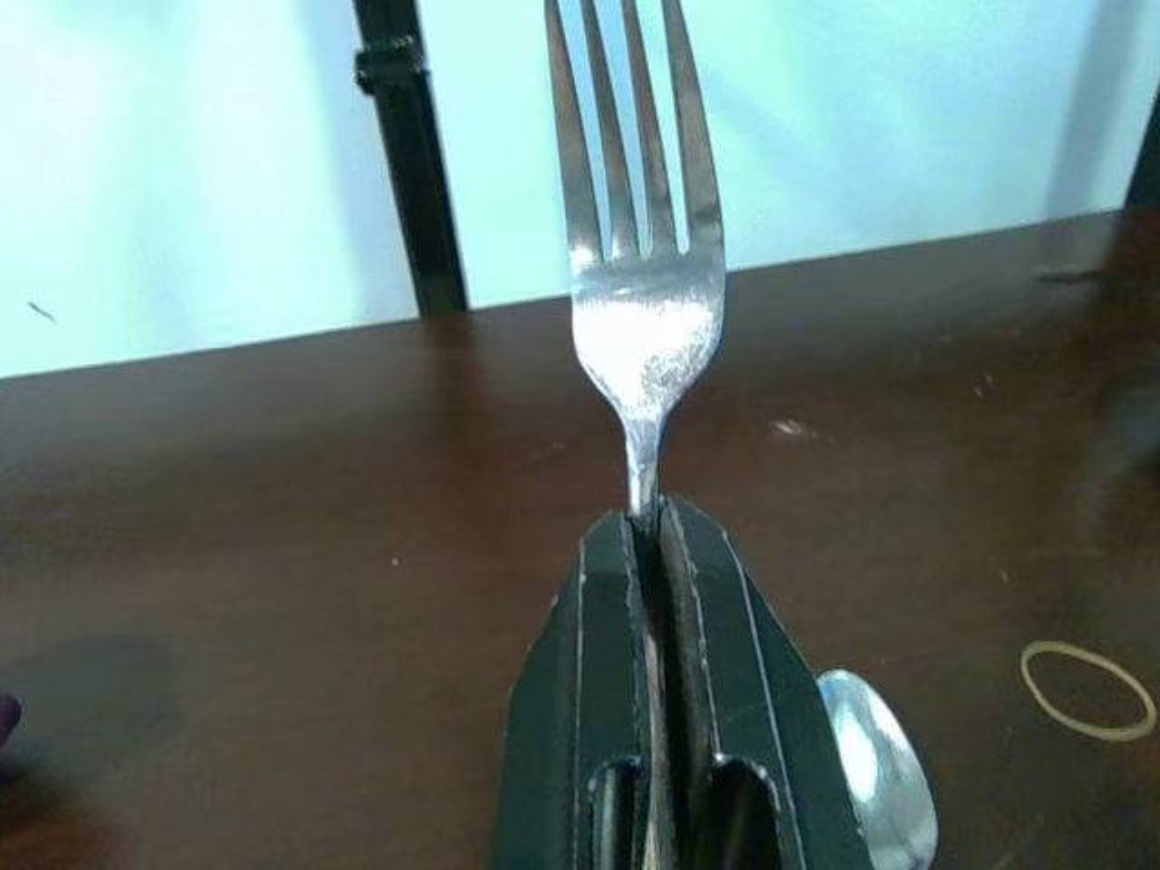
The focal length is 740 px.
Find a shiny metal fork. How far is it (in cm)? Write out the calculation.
Position in the image: (646, 307)
Endpoints: (571, 270), (721, 257)
Size in pixels = sqrt((721 - 571)^2 + (270 - 257)^2) = 151 px
Real size ≈ 2.5 cm
Depth = focal length * real size / size in pixels = 740 * 2.5 / 151 = 12.3 cm
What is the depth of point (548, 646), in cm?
7.9
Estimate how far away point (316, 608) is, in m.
0.330
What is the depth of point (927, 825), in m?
0.216
